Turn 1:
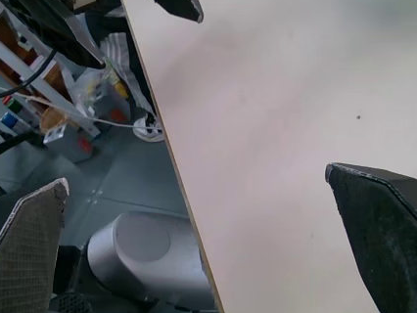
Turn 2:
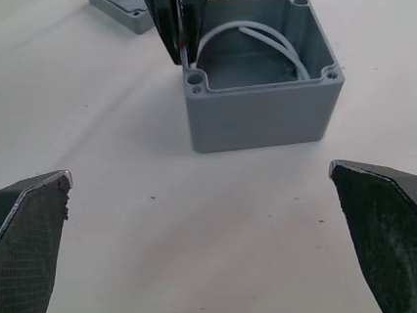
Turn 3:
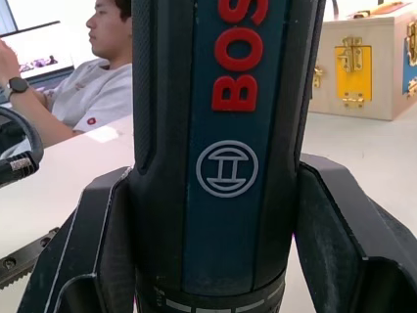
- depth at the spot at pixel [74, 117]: 97.3cm
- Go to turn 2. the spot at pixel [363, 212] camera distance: 9.0cm
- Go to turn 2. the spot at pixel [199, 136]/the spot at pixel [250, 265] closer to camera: The spot at pixel [250, 265]
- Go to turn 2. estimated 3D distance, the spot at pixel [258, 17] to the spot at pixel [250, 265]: 13.7cm
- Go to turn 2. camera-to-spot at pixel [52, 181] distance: 8.8cm
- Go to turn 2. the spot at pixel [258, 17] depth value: 21.9cm
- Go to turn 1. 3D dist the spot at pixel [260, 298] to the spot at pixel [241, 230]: 3.5cm
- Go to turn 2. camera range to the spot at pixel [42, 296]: 7.7cm
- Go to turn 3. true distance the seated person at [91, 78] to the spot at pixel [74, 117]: 15.1cm
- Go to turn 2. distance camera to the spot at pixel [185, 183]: 19.3cm
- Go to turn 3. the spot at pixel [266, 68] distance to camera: 6.7cm
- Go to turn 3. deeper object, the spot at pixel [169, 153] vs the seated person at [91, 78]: The seated person at [91, 78]
